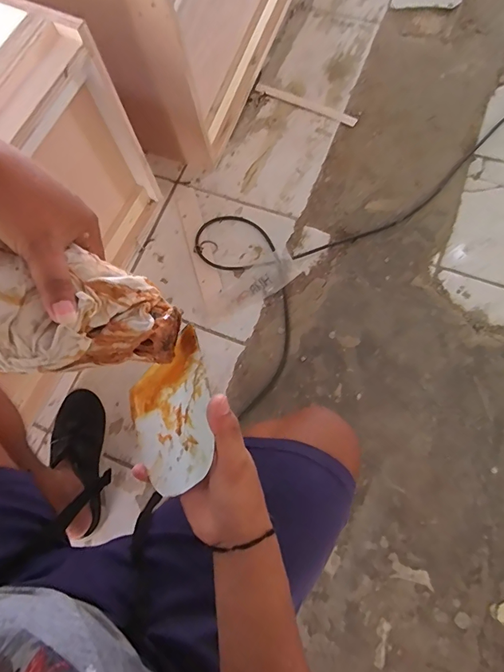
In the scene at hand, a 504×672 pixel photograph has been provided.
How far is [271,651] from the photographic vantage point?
300mm

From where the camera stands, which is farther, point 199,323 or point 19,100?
point 199,323

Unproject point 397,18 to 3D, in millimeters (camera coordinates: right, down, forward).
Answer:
(383, -838, 1062)

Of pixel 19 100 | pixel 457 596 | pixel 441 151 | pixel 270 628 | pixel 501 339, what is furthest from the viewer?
pixel 441 151

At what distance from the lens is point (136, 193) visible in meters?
0.85

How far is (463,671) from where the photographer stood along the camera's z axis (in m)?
0.64

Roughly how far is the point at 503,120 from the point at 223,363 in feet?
2.88

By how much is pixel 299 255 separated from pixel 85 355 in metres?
0.65

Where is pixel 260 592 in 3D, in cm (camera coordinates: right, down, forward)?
(0.7, 19.6, 30.8)

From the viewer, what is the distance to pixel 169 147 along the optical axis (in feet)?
3.03

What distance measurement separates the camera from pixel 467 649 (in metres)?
0.65

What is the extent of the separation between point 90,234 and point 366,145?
819mm

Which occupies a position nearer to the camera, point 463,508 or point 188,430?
point 188,430

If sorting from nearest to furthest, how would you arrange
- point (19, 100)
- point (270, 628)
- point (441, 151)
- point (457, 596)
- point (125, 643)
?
point (270, 628), point (125, 643), point (19, 100), point (457, 596), point (441, 151)

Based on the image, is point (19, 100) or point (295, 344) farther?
point (295, 344)

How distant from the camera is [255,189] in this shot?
3.008 feet

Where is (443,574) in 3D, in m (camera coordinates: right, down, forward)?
(0.324, 0.405, 0.681)

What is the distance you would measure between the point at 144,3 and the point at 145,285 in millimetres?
518

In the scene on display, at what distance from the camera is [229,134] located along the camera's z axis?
0.95 metres

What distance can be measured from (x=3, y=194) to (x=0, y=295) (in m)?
0.07

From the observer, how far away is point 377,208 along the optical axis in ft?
2.91

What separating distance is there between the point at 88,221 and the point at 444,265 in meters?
0.77

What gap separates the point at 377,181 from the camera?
90.8cm
